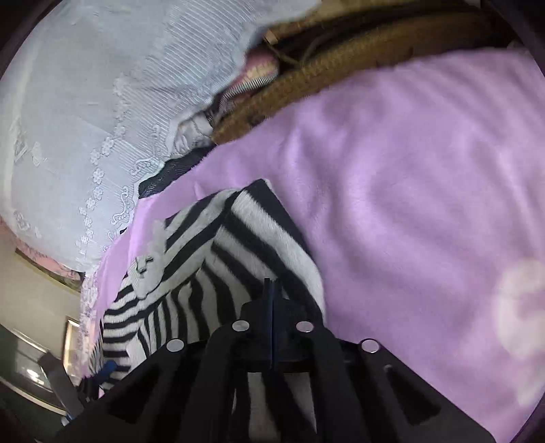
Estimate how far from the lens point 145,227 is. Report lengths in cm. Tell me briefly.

The z-distance from the camera to point 145,227 is 32.7 cm.

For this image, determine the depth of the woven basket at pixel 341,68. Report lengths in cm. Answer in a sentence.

The woven basket at pixel 341,68 is at a depth of 24.3 cm.

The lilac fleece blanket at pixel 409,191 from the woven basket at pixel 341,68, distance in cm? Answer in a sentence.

The vector from the lilac fleece blanket at pixel 409,191 to the woven basket at pixel 341,68 has a length of 29.0 cm.

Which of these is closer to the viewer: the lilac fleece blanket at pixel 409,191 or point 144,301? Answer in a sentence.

Checking the lilac fleece blanket at pixel 409,191 against point 144,301, the one with less depth is the lilac fleece blanket at pixel 409,191.

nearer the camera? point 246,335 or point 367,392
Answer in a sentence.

Of point 246,335 and point 367,392, nearest the camera position is point 367,392.

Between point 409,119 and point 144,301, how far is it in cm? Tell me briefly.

The distance separating point 144,301 and point 409,119 is roughly 33.5 cm.

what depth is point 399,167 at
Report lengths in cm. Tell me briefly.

The camera is separated from point 399,167 by 8.6 cm.

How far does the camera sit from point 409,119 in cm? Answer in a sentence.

In this image, the depth of point 409,119 is roughly 8.8 cm.

